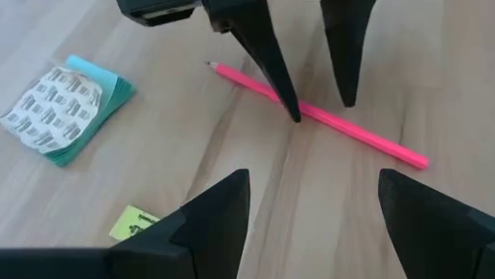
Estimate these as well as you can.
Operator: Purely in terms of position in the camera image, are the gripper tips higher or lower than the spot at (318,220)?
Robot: higher
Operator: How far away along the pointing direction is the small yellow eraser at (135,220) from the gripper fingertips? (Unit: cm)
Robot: 5.6
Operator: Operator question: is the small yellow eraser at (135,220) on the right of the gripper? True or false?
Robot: false
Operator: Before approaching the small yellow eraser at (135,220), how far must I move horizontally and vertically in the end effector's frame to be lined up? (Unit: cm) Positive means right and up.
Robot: (-9.9, -5.7)
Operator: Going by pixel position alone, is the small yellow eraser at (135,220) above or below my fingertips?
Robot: below
